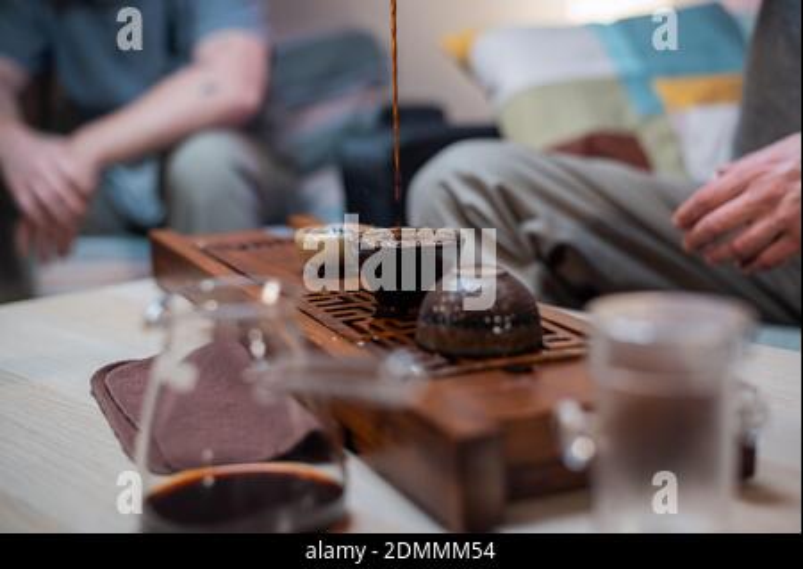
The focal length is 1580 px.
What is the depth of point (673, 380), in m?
0.78
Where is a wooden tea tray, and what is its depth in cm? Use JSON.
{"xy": [457, 409], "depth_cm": 89.4}
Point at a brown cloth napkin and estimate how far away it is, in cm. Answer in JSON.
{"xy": [204, 414], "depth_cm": 95.5}
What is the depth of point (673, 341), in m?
0.78
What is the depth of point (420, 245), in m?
1.12
